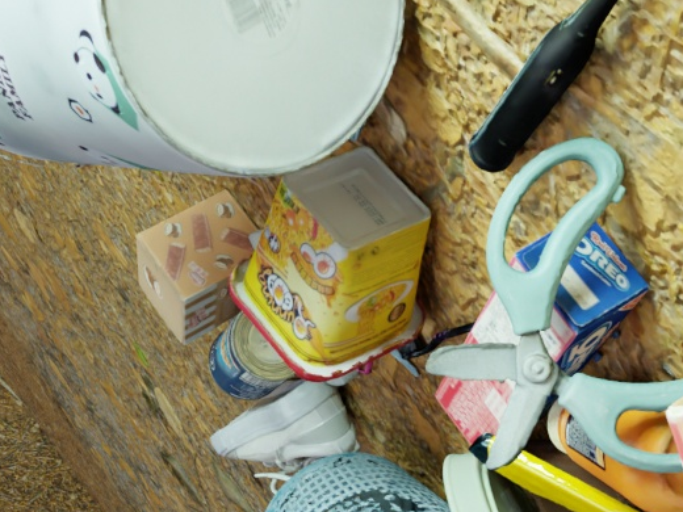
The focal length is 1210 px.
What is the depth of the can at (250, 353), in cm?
111.0
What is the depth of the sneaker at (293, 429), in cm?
117.3
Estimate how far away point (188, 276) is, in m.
1.040
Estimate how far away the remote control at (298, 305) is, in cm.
103.0
